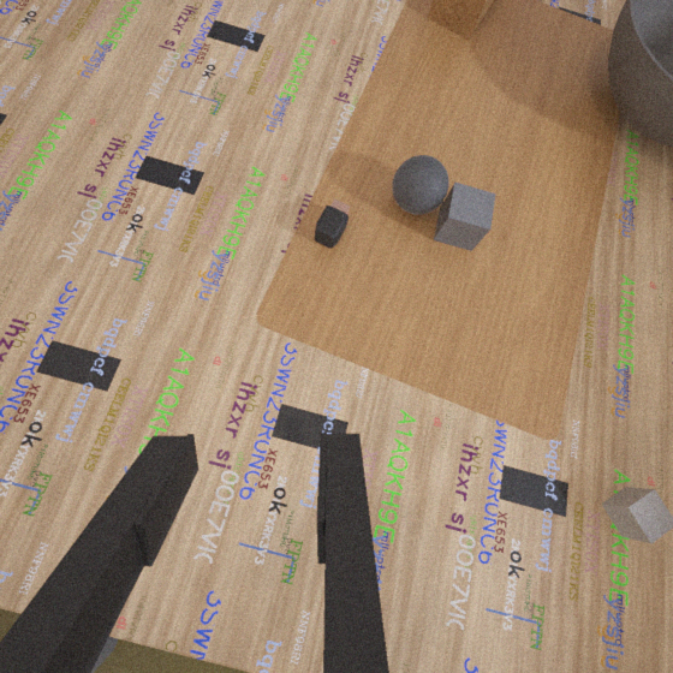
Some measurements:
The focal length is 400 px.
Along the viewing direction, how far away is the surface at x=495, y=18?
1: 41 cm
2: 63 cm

1: 41 cm

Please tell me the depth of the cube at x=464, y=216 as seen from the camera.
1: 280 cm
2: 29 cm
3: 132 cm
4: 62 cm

2: 29 cm

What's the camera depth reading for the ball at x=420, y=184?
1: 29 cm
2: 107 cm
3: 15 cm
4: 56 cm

1: 29 cm

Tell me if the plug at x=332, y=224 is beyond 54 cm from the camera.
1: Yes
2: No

2: No

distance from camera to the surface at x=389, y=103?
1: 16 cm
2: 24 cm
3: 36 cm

3: 36 cm

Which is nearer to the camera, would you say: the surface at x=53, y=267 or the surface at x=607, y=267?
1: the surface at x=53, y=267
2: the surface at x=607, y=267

1: the surface at x=53, y=267

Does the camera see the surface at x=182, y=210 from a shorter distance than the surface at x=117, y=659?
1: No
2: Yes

2: Yes

